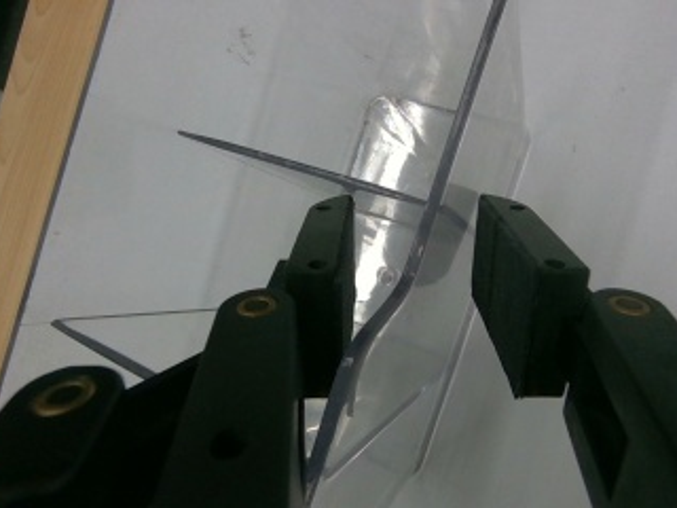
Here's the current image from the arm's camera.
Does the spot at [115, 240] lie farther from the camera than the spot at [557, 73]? yes
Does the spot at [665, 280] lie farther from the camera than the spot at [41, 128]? no
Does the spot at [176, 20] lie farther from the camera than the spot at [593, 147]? yes
